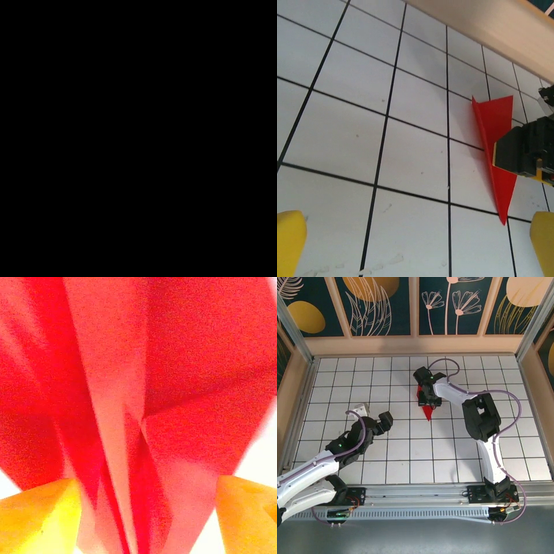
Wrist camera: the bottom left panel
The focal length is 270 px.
### How far apart sideways are the gripper tips and the creased red layers seen at [128, 362], and in what direction?
About 7 mm left, I think.

### How far forward must the end effector still travel before its fingertips draw level with the creased red layers seen at [128, 362]?
I'd say 28 mm.

